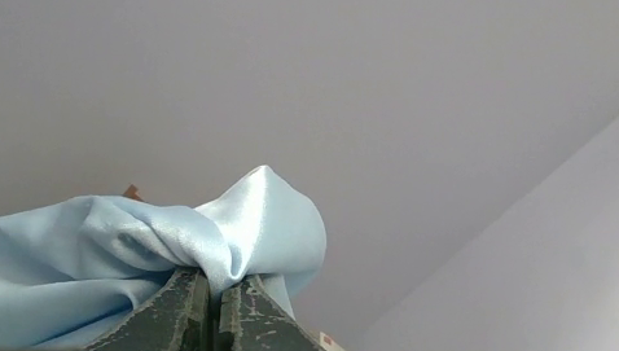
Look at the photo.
- please estimate depth for the point at (478, 223)
[cm] Just the number.
= 107
- The point at (377, 297) is how far from the camera, in cm? Just the number.
= 110
- What is the distance between the camera and the point at (297, 56), in cm? Just the number.
= 74
- Quick one: depth of the point at (192, 124), in cm? Just the number.
= 74
- How far from the camera would you say the point at (464, 92) is, in cm? Just the number.
= 87
- What's the distance to the point at (508, 233) from the camera position, in cm? Just the number.
= 105
